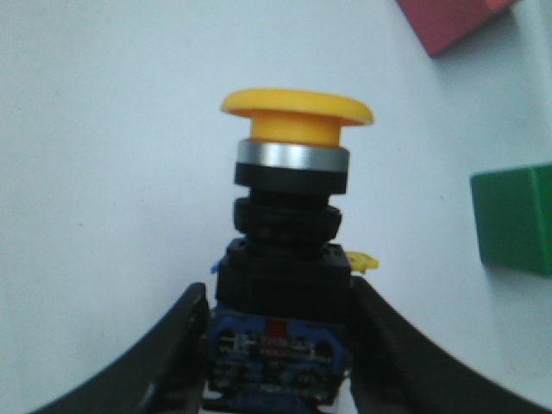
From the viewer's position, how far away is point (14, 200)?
0.218 meters

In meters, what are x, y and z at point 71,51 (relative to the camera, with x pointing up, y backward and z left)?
(0.076, -0.223, 0.105)

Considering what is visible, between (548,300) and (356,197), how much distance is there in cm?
13.3

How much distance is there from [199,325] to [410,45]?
8.37 inches

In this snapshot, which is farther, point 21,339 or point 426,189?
point 426,189

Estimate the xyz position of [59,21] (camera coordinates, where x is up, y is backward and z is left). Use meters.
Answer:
(0.091, -0.223, 0.111)

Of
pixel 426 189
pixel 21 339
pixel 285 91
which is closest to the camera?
pixel 285 91

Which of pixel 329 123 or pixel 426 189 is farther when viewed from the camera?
pixel 426 189

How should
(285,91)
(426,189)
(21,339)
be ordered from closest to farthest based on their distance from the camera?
(285,91) < (21,339) < (426,189)

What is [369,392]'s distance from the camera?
0.213 feet

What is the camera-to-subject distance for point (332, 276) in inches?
3.56

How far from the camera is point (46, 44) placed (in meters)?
0.222

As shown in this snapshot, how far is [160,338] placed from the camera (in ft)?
0.265

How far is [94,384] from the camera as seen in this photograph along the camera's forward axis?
0.218 ft

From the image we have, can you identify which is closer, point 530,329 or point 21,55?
point 21,55

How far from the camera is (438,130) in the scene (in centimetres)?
24.8

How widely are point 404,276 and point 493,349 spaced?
2.75 inches

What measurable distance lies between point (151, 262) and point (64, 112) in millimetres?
90

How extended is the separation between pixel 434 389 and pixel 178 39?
0.216m

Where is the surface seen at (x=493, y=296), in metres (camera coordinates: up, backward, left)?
(-0.058, -0.251, -0.129)

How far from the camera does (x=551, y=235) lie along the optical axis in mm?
199

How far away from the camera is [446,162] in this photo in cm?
24.8

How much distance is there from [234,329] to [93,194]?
163 mm
